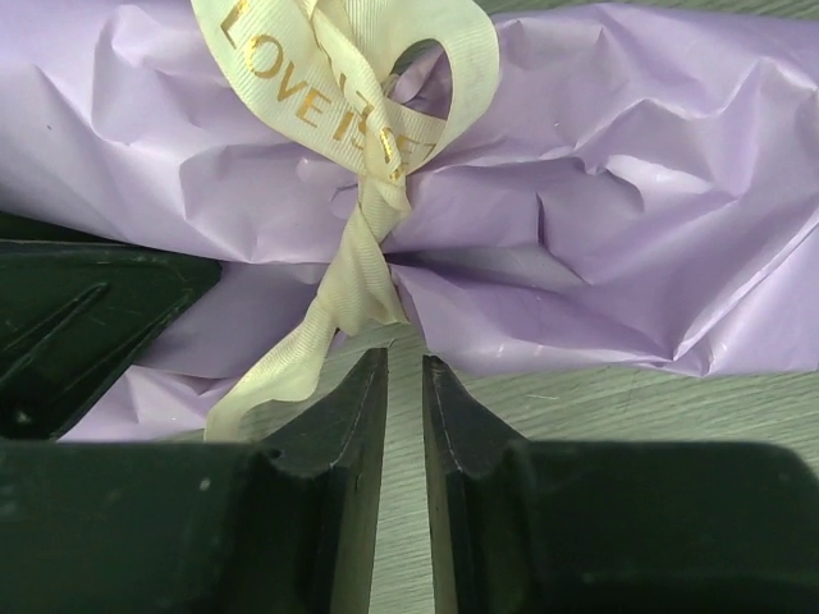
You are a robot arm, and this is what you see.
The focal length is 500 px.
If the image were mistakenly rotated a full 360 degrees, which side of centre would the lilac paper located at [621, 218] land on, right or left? right
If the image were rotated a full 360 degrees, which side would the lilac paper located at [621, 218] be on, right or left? right
